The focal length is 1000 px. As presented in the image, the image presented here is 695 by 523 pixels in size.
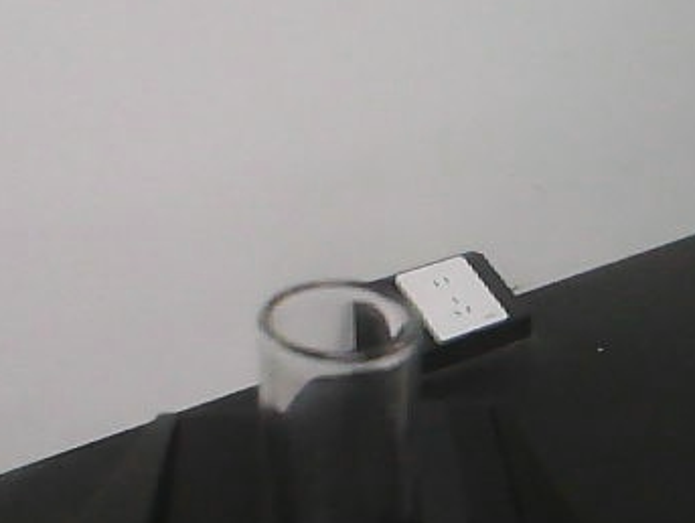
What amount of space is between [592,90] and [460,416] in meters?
1.008

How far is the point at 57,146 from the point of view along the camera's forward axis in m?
0.777

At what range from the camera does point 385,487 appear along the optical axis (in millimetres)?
101

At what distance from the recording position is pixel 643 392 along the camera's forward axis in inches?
34.50

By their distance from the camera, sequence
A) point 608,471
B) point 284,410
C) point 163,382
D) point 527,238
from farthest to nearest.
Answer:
point 527,238 → point 163,382 → point 608,471 → point 284,410

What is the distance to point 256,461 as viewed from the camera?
108mm

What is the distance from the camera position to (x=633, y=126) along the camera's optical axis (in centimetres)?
112.0

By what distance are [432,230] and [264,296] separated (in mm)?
195

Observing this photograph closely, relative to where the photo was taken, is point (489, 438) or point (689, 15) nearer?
point (489, 438)

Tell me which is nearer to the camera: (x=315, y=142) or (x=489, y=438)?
(x=489, y=438)

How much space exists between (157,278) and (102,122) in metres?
0.144

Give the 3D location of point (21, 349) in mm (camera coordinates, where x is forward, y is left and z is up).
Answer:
(803, 262, -71)

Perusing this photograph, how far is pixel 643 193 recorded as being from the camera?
1157 millimetres

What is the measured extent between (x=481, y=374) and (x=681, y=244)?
0.402 metres

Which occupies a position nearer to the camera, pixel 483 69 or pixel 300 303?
pixel 300 303

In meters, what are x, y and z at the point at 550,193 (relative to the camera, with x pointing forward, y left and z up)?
(1.078, -0.218, 0.073)

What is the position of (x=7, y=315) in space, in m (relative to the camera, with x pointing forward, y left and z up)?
(0.789, 0.269, -0.042)

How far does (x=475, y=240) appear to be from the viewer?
103.8 cm

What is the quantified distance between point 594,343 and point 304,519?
0.900 meters

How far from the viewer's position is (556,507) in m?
0.104

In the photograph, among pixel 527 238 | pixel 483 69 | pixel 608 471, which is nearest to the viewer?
pixel 608 471

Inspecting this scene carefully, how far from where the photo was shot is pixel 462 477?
10.6 cm

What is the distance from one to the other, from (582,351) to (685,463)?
0.198 meters
